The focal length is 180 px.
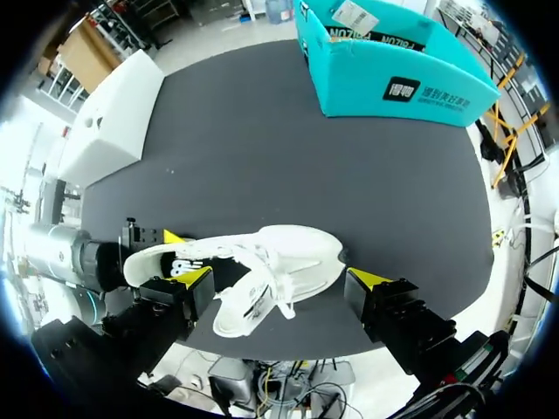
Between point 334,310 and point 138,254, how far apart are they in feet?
0.959

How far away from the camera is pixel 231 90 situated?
1.076ft

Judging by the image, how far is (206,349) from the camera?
24.7cm

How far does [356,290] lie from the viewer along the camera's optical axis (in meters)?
0.090

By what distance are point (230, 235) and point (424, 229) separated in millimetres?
319

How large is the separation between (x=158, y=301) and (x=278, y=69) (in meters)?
0.432

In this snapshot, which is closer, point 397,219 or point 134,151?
point 397,219

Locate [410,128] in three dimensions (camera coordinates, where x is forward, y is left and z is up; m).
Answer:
(0.266, -0.245, 0.146)

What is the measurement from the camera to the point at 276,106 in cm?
30.5

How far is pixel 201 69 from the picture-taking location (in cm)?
36.2

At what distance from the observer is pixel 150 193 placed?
313 mm

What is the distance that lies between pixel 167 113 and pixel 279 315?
0.489 meters

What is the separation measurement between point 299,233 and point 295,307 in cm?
12.2

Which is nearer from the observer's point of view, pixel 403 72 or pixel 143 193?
pixel 403 72

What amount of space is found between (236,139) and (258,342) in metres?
0.348

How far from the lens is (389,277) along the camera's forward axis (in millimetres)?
233

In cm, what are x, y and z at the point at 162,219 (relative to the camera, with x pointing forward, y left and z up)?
(29.8, 22.2, -2.6)

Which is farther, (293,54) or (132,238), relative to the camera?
(293,54)

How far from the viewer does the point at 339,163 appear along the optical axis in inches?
10.74

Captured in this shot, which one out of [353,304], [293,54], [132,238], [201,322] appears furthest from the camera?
[293,54]

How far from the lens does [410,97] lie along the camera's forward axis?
0.684ft

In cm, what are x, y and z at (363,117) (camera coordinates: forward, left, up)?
(28.1, -14.8, 15.8)

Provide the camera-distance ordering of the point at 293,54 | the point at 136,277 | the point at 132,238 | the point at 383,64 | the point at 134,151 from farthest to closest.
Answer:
the point at 293,54, the point at 134,151, the point at 132,238, the point at 136,277, the point at 383,64
